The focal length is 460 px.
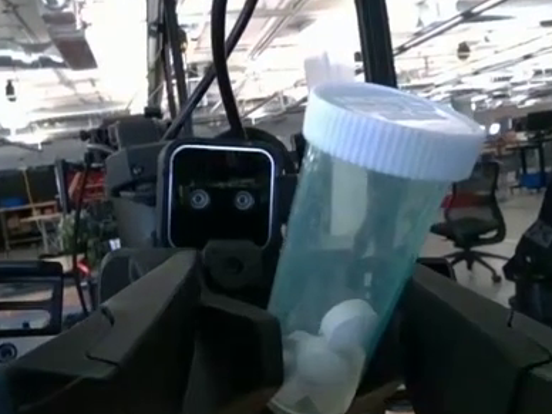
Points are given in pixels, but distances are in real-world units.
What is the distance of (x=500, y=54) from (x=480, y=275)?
10.155 feet

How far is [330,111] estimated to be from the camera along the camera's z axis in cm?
7.1

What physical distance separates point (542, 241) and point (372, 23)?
42.6 cm

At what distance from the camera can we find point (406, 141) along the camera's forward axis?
68mm

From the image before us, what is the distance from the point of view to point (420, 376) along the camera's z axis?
3.42 inches

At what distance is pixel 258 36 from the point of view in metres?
4.783

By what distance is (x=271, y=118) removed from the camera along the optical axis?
5.216 metres

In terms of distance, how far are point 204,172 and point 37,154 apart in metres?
5.851

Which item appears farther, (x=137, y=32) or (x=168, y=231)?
(x=137, y=32)

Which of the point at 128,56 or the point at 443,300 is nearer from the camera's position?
the point at 443,300

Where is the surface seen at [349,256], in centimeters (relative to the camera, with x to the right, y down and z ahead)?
(1.2, 0.8, 7.7)

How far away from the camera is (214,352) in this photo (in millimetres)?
96

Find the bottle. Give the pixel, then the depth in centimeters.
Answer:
(352, 248), 7.6 centimeters

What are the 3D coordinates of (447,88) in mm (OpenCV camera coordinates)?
(2047, -1418, 5556)

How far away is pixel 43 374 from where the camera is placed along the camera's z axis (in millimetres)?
39

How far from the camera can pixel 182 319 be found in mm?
83

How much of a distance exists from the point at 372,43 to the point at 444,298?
625 mm

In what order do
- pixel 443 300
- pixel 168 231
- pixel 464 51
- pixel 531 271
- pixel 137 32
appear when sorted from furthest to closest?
1. pixel 464 51
2. pixel 137 32
3. pixel 531 271
4. pixel 168 231
5. pixel 443 300
